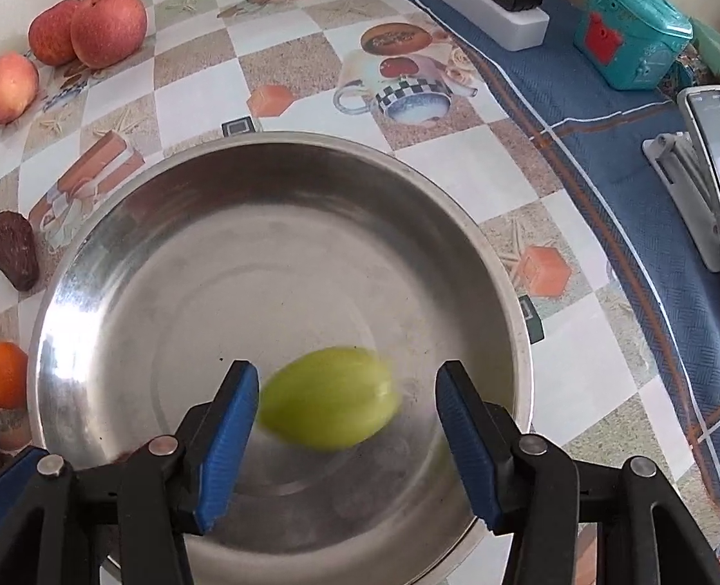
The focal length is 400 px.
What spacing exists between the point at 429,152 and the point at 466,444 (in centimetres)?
18.3

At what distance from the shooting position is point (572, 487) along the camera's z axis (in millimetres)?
63

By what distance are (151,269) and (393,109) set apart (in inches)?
7.01

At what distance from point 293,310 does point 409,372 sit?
2.53 inches

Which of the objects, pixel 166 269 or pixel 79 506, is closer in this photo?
pixel 79 506

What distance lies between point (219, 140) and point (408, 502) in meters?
0.204

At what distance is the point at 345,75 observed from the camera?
24.1 centimetres

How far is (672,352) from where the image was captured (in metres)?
0.180

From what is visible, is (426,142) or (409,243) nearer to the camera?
(409,243)

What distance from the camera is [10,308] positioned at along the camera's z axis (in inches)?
7.65

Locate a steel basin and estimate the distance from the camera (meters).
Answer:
(102, 238), 0.179 meters

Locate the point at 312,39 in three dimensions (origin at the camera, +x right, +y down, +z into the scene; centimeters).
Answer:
(-3.4, -18.9, 25.1)

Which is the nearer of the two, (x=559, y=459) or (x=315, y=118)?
(x=559, y=459)

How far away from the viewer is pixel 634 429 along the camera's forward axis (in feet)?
0.554

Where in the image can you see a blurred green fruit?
(327, 406)

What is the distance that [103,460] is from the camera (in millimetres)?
160

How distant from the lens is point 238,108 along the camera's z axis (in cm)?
23.5

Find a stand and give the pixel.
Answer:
[686, 191]

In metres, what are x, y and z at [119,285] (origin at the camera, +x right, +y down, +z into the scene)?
(-0.134, -0.002, 0.192)

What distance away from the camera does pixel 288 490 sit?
0.547 feet

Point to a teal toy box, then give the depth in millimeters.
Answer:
(633, 32), 203 millimeters
